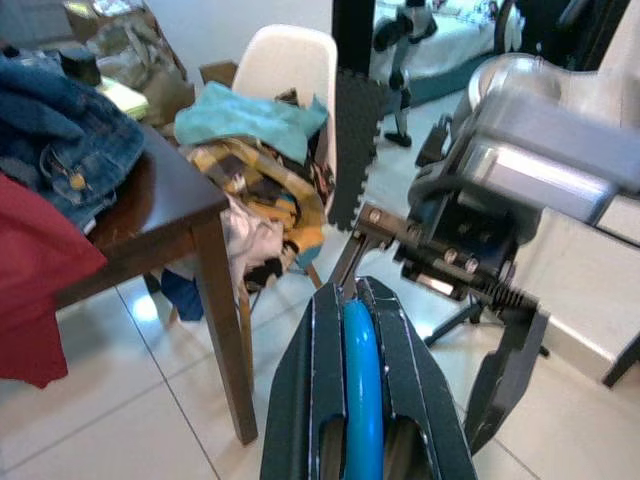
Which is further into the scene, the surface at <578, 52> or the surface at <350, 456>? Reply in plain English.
The surface at <578, 52> is the farther one.
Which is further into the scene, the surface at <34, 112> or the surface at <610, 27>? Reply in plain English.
The surface at <610, 27> is the farther one.
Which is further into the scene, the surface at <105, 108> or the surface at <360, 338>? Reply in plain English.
The surface at <105, 108> is the farther one.
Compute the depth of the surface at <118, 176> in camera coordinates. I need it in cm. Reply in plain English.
48.5 cm from the camera.
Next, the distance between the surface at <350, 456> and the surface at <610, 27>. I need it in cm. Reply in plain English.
My estimate is 106.4 cm.
